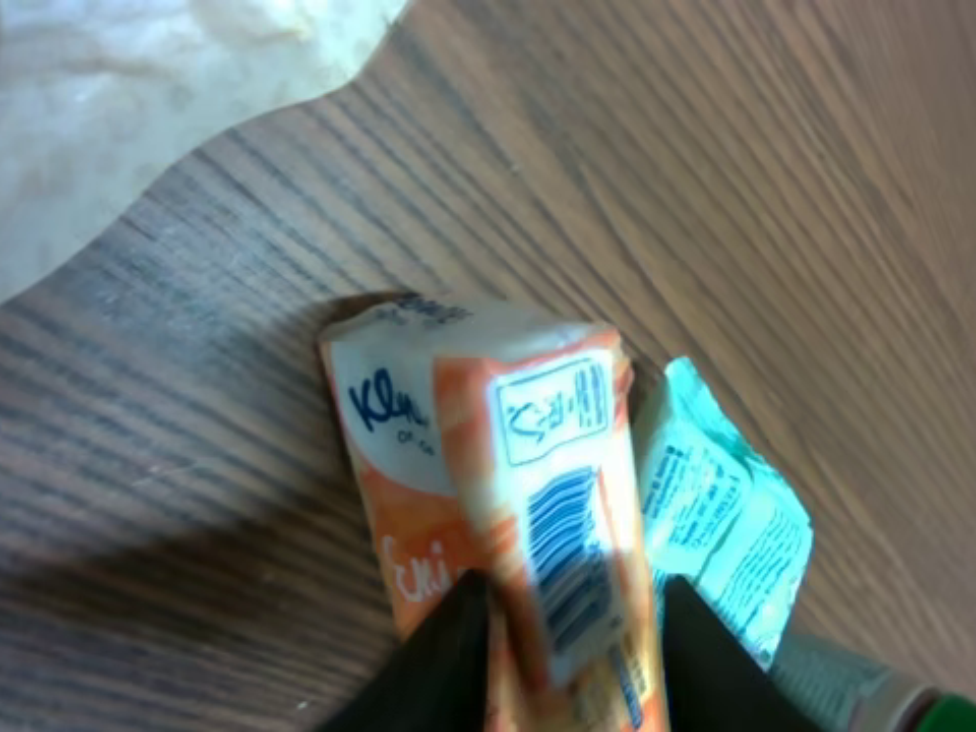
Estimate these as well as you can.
If the wrist camera rolled 180 degrees about its lens axis, on which side of the teal foil pouch @ (720,511) would the black-striped barcode @ (572,547) appear, right or left?
right
Someone told to hand over the right one of the teal foil pouch @ (720,511) and the orange-and-white plastic packet @ (529,468), as seen in this photo, gives the teal foil pouch @ (720,511). Was that wrong?
no
